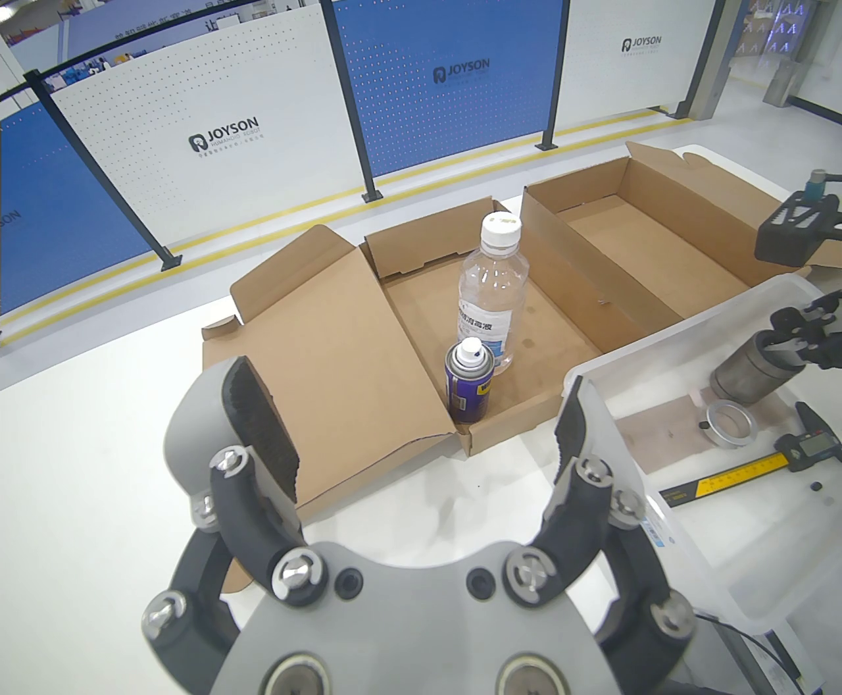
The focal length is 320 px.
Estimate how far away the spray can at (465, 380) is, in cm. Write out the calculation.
True size ~ 3.9 cm
Edge pixels: (446, 380), (490, 380)
Size in the image = 490 - 446 = 44 px
Depth = focal length * true size / size in the image = 320 * 3.9 / 44 = 28.4 cm
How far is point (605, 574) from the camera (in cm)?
25.2
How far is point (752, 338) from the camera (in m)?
0.280
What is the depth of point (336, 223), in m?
2.123
